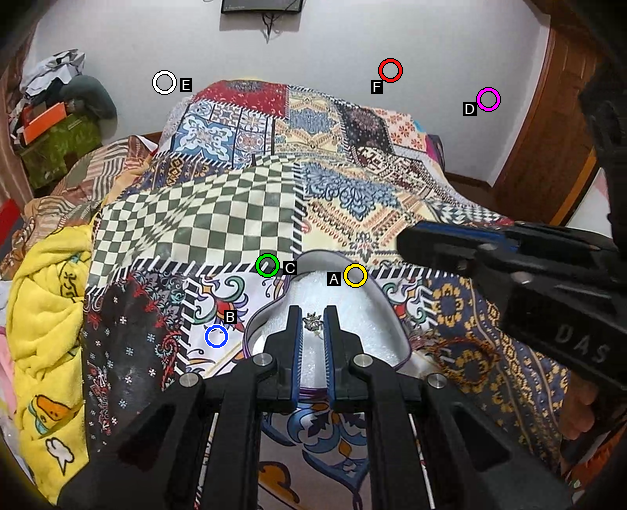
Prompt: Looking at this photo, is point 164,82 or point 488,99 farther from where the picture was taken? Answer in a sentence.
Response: Point 488,99 is more distant.

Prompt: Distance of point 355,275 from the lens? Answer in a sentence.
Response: I'd say 174mm.

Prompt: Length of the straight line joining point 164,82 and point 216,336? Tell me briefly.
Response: Best guess: 1483mm.

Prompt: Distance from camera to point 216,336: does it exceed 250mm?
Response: no

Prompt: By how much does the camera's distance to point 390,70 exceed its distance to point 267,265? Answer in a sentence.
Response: Depth difference is 883mm.

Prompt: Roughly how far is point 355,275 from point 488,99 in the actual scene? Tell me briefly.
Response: Somewhere around 2002mm.

